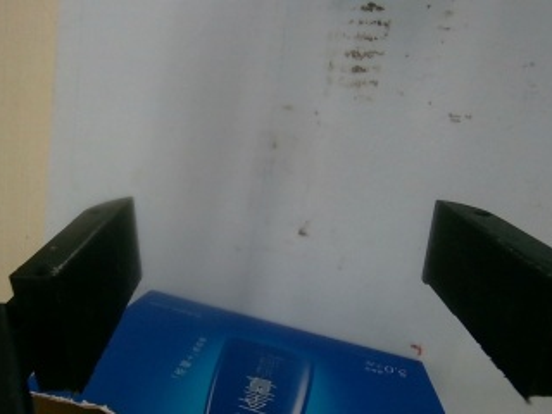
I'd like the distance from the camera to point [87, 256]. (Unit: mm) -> 73
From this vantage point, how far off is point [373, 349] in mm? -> 323
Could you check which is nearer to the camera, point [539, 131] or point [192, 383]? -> point [192, 383]
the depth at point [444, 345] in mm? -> 317
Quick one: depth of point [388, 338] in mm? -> 321
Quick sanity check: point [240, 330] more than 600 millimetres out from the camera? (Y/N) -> N.
